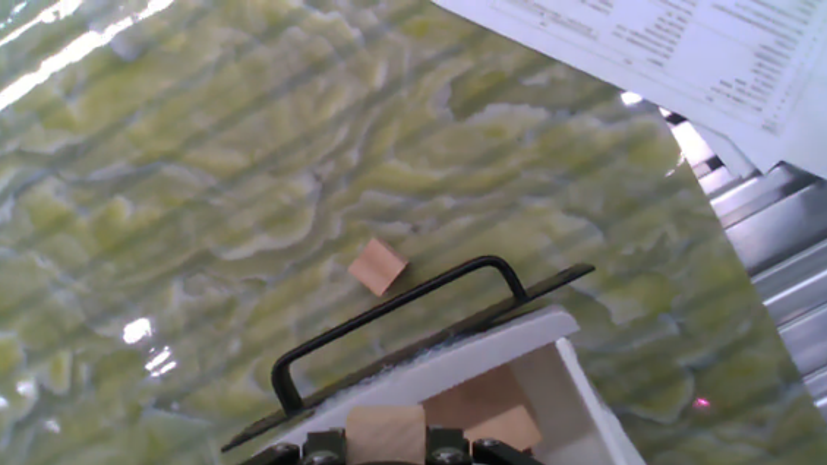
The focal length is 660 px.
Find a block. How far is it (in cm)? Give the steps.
Position in the image: (379, 265)
Endpoints: (363, 283), (391, 249)
Span in the image = sqrt((391 - 363)**2 + (283 - 249)**2) = 44 px
Real span ~ 3.1 cm
Depth = focal length * real span / span in the image = 660 * 3.1 / 44 = 46.5 cm
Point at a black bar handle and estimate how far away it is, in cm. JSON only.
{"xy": [284, 388], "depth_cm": 33.8}
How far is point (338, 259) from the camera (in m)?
0.489
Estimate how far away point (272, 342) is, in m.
0.499
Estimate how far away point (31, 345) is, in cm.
52.0
